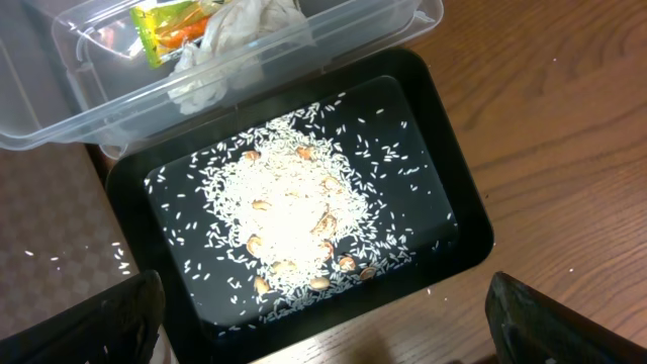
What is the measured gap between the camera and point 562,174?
11.62 inches

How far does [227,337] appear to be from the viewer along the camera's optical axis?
0.289 meters

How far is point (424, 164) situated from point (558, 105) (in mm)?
135

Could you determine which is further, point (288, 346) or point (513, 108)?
point (513, 108)

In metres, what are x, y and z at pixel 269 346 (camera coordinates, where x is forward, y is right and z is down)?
(0.267, -0.042, 0.136)

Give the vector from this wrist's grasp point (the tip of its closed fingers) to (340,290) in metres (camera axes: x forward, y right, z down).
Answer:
(0.196, 0.017, 0.063)

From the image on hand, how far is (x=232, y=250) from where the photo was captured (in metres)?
0.289

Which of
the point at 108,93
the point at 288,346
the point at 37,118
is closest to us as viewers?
the point at 37,118

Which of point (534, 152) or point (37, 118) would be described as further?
point (534, 152)

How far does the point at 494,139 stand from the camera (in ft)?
0.964

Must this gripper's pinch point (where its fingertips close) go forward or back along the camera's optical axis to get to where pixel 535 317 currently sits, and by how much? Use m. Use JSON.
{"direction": "back", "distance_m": 0.020}

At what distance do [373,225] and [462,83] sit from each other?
151 mm

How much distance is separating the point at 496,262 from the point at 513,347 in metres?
0.239

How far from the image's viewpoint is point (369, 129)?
0.957 feet

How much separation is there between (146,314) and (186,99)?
182 mm

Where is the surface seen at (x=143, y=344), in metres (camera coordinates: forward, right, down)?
(0.086, -0.047, 0.043)

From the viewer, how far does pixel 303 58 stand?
250 mm

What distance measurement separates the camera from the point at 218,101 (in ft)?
0.892

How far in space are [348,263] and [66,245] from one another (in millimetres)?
251

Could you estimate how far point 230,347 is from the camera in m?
0.285

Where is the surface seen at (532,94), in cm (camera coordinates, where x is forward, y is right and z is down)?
(29.5, 19.2, -7.8)

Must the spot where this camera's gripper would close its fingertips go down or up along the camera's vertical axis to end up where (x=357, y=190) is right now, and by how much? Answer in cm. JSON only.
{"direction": "up", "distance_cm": 2.6}

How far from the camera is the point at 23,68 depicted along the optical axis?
0.224 meters

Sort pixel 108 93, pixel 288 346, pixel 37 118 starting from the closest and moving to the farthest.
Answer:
pixel 37 118 → pixel 288 346 → pixel 108 93

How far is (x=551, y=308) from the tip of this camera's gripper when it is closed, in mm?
56

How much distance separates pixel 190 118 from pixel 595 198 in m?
0.371

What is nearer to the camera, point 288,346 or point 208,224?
point 288,346
